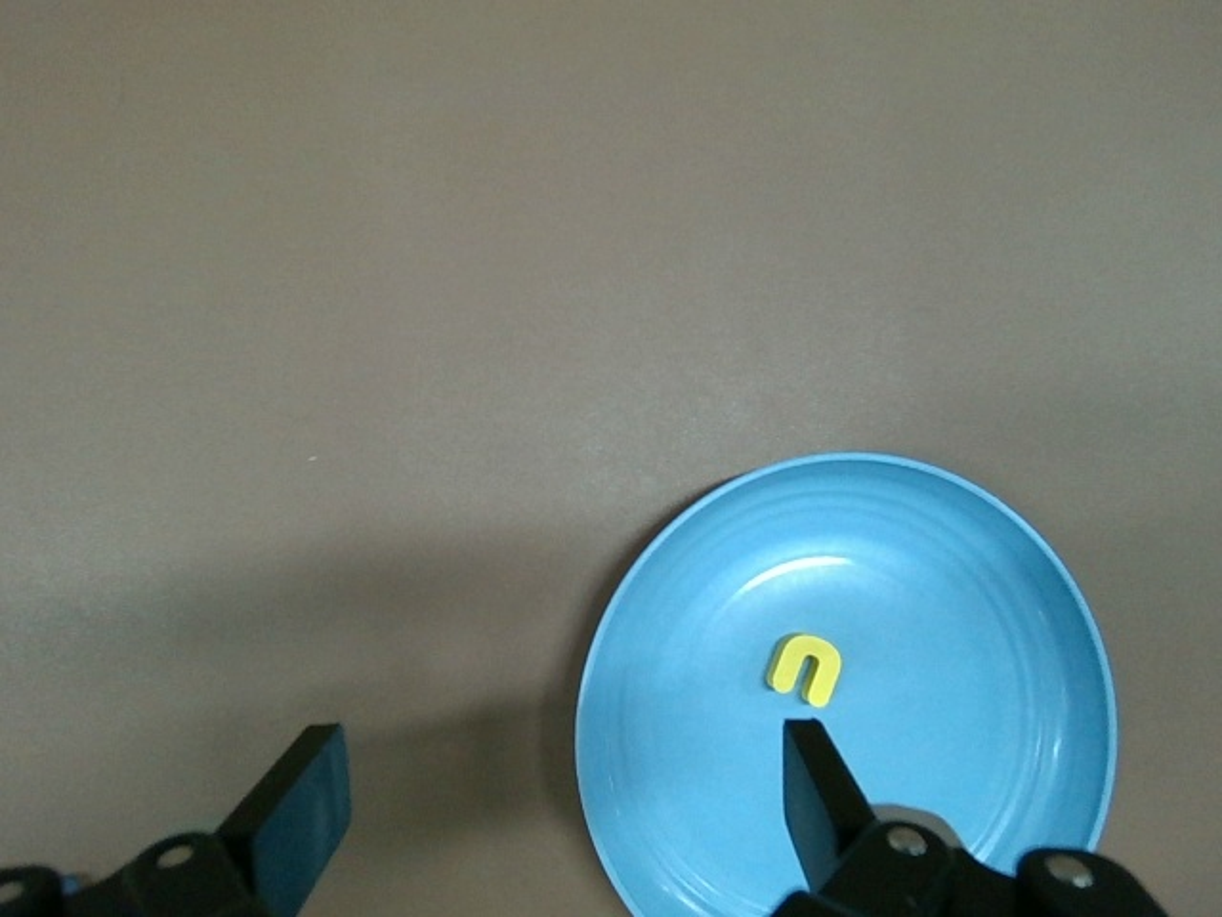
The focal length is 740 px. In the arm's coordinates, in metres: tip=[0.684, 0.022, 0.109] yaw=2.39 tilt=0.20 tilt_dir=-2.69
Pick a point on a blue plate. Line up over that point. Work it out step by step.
Blue plate: at (871, 574)
Where the gripper would land: (561, 643)
Error right in the image ≈ 0.118 m
Error up in the image ≈ 0.024 m
Image right, in the arm's axes = (cos(yaw), sin(yaw)) = (cos(2.39), sin(2.39)) = (-0.731, 0.683)
Image up, in the arm's axes = (-sin(yaw), cos(yaw)) = (-0.683, -0.731)
Move = error right × image right + error up × image up = 0.118 × (-0.731, 0.683) + 0.024 × (-0.683, -0.731) = (-0.103, 0.063) m
Target = tip + move = (0.684, 0.022) + (-0.103, 0.063) = (0.581, 0.085) m
Length of the move = √((-0.103)² + 0.063²) = 0.121 m
Lined up to begin with (within 0.02 m)? 0.121 ≥ 0.02, so no
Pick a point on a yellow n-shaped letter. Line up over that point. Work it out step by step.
Yellow n-shaped letter: at (799, 648)
Where the gripper would land: (561, 643)
Error right in the image ≈ 0.087 m
Error up in the image ≈ -0.002 m
Image right, in the arm's axes = (cos(yaw), sin(yaw)) = (cos(2.39), sin(2.39)) = (-0.731, 0.683)
Image up, in the arm's axes = (-sin(yaw), cos(yaw)) = (-0.683, -0.731)
Move = error right × image right + error up × image up = 0.087 × (-0.731, 0.683) + (-0.002) × (-0.683, -0.731) = (-0.062, 0.061) m
Target = tip + move = (0.684, 0.022) + (-0.062, 0.061) = (0.622, 0.083) m
Length of the move = √((-0.062)² + 0.061²) = 0.087 m
Lined up to begin with (within 0.02 m)? 0.087 ≥ 0.02, so no
